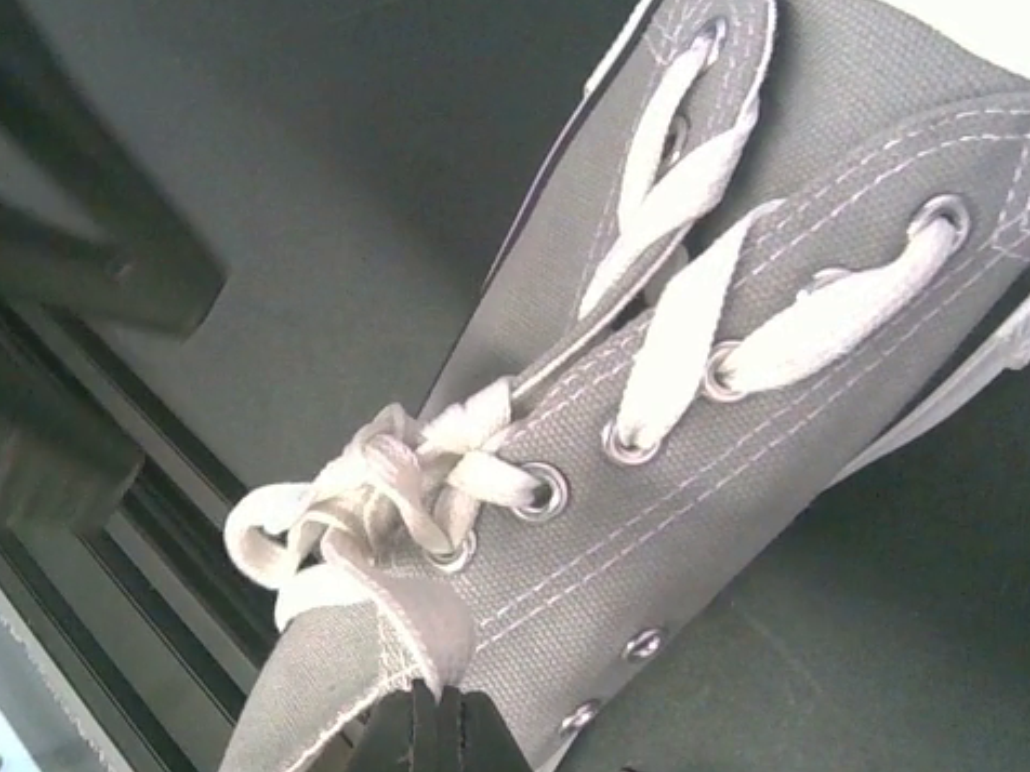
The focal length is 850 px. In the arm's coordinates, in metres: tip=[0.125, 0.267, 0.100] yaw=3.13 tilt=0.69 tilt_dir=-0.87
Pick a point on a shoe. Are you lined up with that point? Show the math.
Shoe: pixel (795, 200)
Spot straight below the gripper: (565, 664)
Offset right in the picture ≈ 0.035 m
Offset up in the picture ≈ 0.066 m
Picture right, in the arm's axes = (cos(yaw), sin(yaw)) = (cos(3.13), sin(3.13)) = (-1.000, 0.012)
Picture up, in the arm's axes = (-sin(yaw), cos(yaw)) = (-0.012, -1.000)
Move = offset right × picture right + offset up × picture up = 0.035 × (-1.000, 0.012) + 0.066 × (-0.012, -1.000) = (-0.036, -0.066) m
Goal = tip + move = (0.125, 0.267) + (-0.036, -0.066) = (0.089, 0.201) m
Length of the move = √((-0.036)² + (-0.066)²) = 0.075 m
Lined up (within 0.02 m)? 0.075 ≥ 0.02, so no
